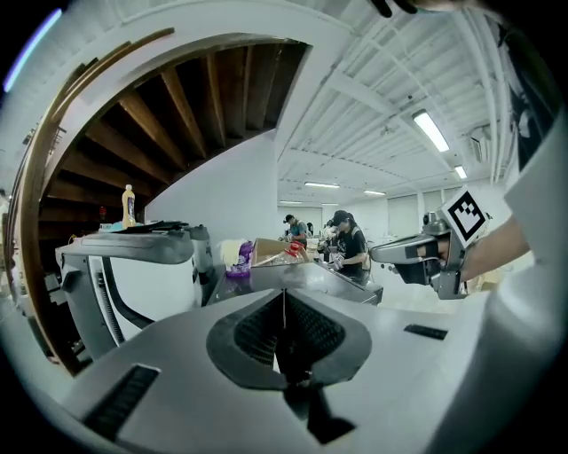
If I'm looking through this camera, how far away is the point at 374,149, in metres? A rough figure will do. 2.26 metres
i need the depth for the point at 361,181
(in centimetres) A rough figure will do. 402 centimetres
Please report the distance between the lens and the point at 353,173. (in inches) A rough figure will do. 137 inches
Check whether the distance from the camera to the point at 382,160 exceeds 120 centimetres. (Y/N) Y
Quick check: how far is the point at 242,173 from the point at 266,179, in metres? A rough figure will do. 0.32 metres
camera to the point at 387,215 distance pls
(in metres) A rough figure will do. 4.75 metres
